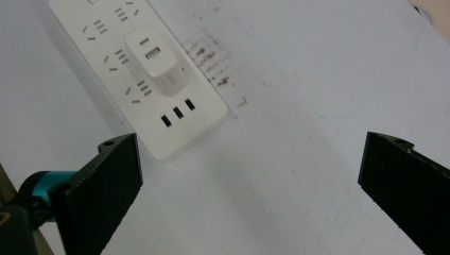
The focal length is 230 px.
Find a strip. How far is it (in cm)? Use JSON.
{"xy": [114, 64], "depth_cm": 23.0}
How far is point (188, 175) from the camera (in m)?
0.238
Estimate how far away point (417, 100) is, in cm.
26.6
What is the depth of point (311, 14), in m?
0.285
